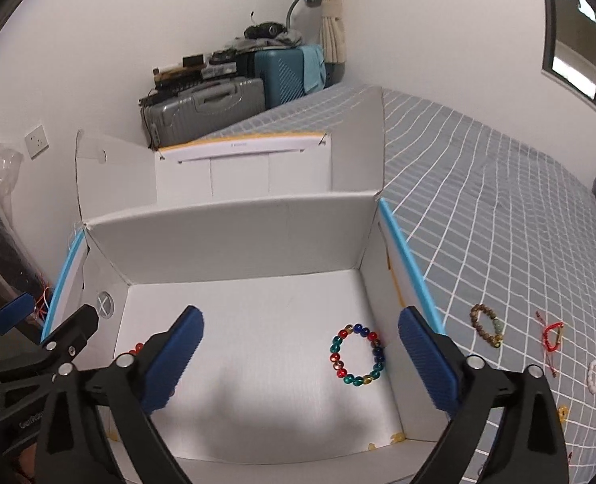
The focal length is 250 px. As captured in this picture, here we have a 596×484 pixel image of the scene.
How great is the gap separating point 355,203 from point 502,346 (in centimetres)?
27.9

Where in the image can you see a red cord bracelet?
[550,335]

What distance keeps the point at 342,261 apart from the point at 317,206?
0.096 m

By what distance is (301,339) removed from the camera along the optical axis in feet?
0.833

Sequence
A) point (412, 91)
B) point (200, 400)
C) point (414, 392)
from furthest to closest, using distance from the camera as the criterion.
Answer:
point (412, 91), point (200, 400), point (414, 392)

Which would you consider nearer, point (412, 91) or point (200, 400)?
point (200, 400)

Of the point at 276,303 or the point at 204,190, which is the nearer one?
the point at 276,303

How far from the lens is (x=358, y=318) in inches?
10.63

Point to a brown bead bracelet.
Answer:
[486, 325]

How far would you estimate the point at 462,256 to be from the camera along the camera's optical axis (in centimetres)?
34.3

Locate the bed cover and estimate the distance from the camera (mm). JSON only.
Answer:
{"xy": [497, 221], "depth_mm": 420}

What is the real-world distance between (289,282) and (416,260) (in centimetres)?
18.8

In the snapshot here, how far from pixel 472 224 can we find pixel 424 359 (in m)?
0.454

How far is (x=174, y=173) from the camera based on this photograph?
0.419 metres

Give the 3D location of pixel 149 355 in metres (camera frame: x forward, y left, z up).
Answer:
(0.066, 0.050, -0.038)

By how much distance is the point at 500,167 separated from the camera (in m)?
0.603

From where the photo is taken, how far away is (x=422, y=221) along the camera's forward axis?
1.323ft

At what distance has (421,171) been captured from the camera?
0.546 m

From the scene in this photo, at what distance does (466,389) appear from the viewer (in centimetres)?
5.1

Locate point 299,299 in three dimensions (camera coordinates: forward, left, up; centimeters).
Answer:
(28.9, -0.1, -6.9)
